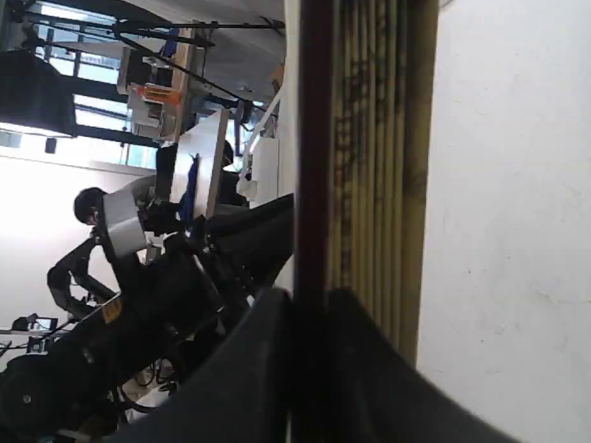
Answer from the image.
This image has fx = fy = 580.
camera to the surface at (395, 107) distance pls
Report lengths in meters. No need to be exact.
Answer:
0.1 meters
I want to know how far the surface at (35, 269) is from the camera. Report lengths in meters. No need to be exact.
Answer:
3.6 meters
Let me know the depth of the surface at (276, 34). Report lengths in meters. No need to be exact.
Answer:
2.9 meters
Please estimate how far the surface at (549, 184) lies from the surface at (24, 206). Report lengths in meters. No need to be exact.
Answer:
3.8 meters
